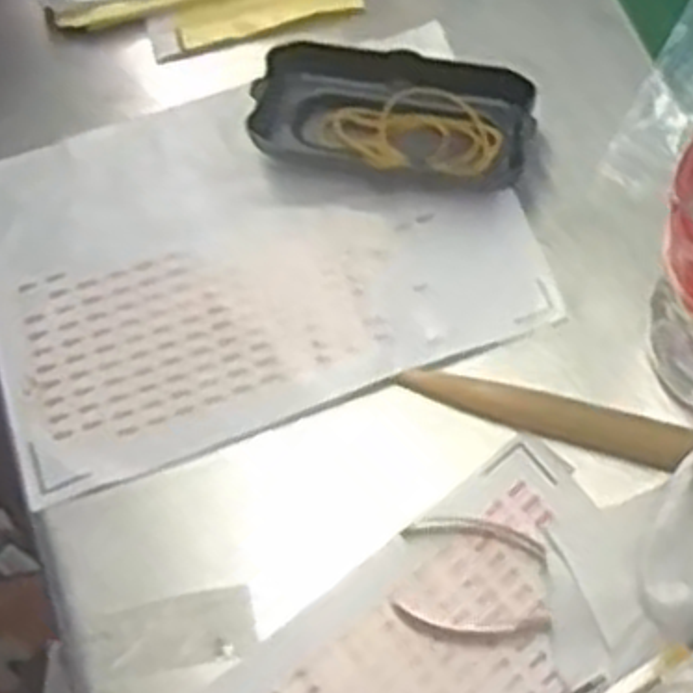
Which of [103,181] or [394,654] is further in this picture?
[103,181]

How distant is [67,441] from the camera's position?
0.504 m

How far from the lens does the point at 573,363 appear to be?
48.7cm

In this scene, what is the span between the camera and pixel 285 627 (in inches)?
18.56

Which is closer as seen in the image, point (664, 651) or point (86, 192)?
point (664, 651)

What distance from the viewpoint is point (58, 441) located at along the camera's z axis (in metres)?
0.504

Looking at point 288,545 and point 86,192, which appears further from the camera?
point 86,192

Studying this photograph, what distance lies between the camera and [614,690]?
17.45 inches

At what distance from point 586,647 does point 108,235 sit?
0.798 ft

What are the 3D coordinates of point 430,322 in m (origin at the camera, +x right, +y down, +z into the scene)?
(0.032, -0.009, 0.499)

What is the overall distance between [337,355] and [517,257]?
0.080 m

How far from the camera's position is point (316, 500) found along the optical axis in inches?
19.01

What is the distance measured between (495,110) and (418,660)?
21.4 cm

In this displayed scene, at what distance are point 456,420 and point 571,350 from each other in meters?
0.051

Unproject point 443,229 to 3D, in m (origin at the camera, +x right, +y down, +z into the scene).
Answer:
(0.038, -0.046, 0.512)

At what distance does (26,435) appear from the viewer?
0.503 metres

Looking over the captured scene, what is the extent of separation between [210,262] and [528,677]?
0.198 metres

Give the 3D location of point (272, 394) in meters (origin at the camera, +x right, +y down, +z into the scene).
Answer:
(-0.027, 0.017, 0.498)

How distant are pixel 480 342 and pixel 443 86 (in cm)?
10.9

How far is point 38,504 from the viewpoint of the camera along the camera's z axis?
0.495 meters

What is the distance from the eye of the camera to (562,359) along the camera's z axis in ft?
1.603
